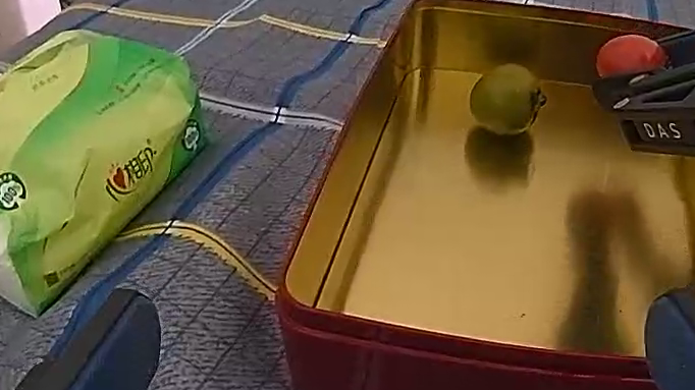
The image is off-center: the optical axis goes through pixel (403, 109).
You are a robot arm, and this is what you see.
1. Report the vector from the camera to the green tissue pack as three numbers in millimeters, with axes x right, y down, z forward.
[-146, 20, 219]
